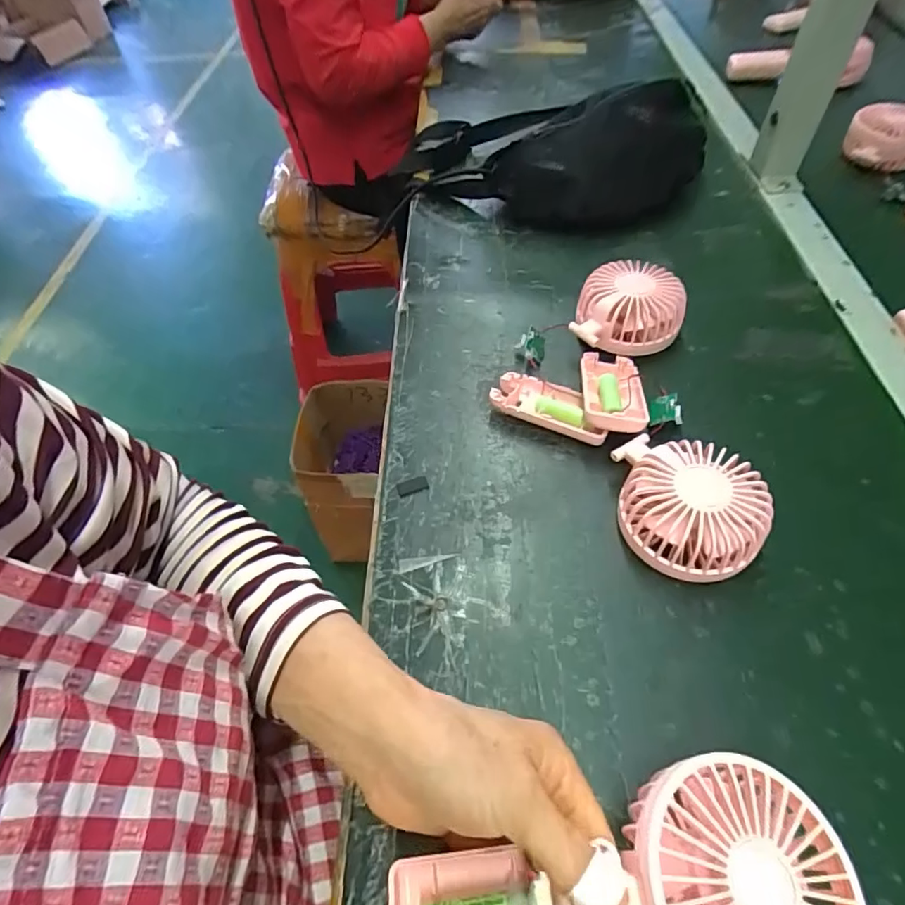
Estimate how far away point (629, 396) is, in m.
0.41
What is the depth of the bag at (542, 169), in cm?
62.8
